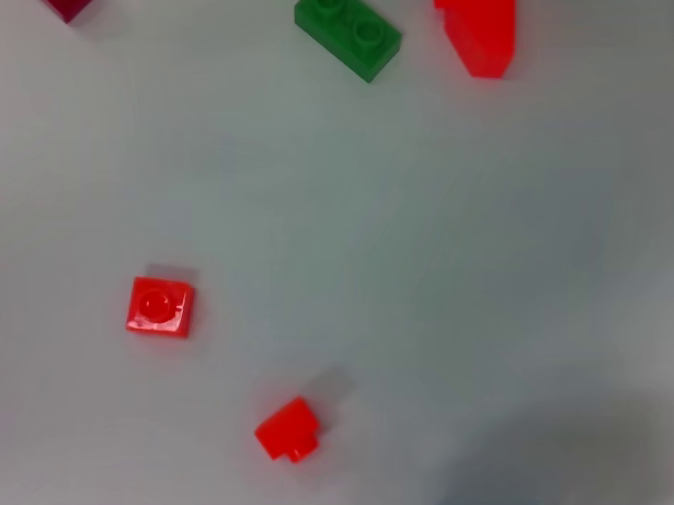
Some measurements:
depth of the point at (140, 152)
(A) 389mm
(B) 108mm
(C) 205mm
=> C
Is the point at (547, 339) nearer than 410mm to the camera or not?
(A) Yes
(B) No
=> A
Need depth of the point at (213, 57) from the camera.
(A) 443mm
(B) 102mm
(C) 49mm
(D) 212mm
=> D
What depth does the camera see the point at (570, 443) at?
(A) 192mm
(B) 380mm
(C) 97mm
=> A
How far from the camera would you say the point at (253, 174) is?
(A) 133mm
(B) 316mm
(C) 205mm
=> C
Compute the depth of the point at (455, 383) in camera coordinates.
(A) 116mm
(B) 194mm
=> B
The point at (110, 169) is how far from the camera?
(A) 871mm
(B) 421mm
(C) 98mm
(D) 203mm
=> D
